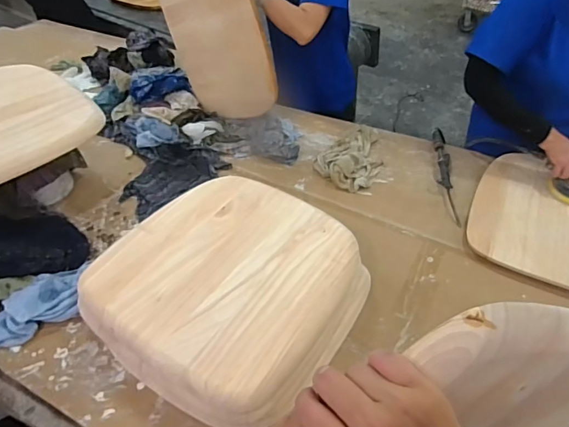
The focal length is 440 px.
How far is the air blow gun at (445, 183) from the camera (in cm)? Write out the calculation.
Edge pixels: (440, 129), (456, 224)
Physical size ≈ 25.7 cm
Size in pixels = √((456 - 440)² + (224 - 129)²) = 96 px
Distance = focal length × physical size / size in pixels = 440 × 25.7 / 96 = 117.8 cm
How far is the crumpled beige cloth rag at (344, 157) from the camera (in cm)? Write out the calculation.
Edge pixels: (318, 175), (376, 137)
Physical size ≈ 19.1 cm
Size in pixels = √((376 - 318)² + (175 - 137)²) = 69 px
Distance = focal length × physical size / size in pixels = 440 × 19.1 / 69 = 121.8 cm
